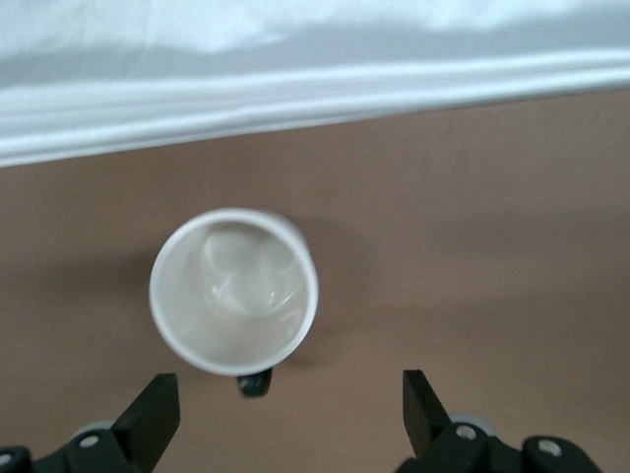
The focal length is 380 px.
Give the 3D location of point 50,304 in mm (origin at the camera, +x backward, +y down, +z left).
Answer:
(-301, 53, 212)

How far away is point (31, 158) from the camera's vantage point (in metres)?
0.28

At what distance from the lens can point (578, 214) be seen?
29.4 centimetres

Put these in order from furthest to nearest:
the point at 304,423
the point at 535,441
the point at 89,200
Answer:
the point at 304,423
the point at 89,200
the point at 535,441

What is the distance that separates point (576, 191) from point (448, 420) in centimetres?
25.6

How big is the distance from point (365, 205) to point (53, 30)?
0.26 meters

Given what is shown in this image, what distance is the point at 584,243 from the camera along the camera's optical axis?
29.7cm

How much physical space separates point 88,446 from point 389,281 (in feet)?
0.76

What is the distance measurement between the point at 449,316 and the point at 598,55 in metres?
0.22

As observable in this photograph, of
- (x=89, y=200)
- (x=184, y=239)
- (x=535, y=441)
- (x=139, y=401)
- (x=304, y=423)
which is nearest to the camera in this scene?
(x=535, y=441)

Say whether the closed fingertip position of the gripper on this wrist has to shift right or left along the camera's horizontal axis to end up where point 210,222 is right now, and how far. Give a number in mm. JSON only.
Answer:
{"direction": "left", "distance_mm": 63}

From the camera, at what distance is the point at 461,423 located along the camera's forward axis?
0.11 metres

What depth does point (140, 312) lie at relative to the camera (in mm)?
302

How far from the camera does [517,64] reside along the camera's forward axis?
0.27m

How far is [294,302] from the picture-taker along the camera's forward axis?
294 mm

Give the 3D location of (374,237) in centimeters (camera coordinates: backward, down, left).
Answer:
(-29.6, 0.0, -4.4)

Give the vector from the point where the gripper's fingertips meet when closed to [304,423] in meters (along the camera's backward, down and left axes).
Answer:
(-0.151, 0.094, 0.000)

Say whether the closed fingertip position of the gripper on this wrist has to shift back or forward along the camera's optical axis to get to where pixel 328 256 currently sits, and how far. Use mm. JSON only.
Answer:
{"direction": "forward", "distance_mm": 134}

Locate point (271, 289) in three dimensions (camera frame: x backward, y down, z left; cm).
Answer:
(-29.6, 4.0, 3.6)

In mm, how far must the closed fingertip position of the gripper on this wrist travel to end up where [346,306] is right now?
143

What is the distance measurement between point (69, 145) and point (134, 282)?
0.11m

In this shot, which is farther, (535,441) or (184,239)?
(184,239)

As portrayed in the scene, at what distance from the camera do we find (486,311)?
11.95 inches

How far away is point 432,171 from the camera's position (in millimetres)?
290

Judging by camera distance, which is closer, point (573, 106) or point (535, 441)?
point (535, 441)

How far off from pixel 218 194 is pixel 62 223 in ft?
0.41

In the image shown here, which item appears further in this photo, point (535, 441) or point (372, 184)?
point (372, 184)
